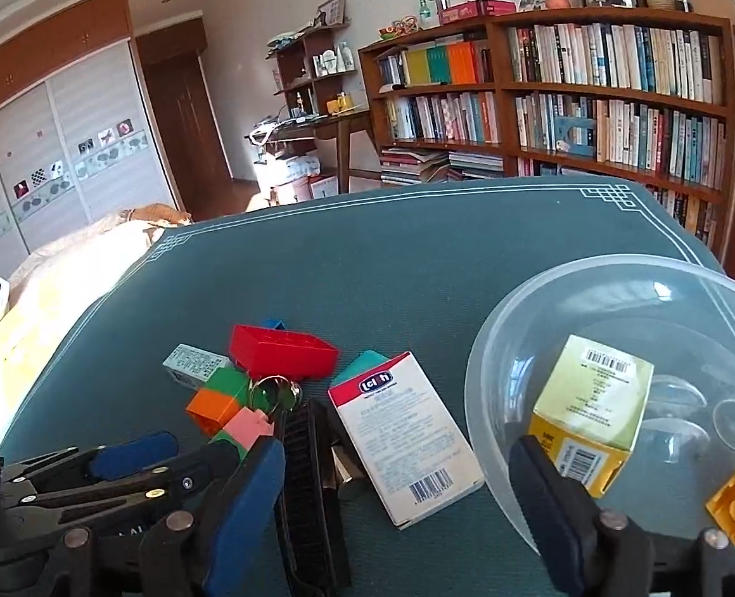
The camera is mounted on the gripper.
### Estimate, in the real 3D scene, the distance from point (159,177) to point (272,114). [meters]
1.135

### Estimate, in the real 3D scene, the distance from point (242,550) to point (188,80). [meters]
5.455

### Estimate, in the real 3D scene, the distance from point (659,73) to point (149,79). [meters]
4.886

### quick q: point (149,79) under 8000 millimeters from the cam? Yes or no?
Yes

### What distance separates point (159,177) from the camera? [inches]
118.3

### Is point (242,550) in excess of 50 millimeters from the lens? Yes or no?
Yes

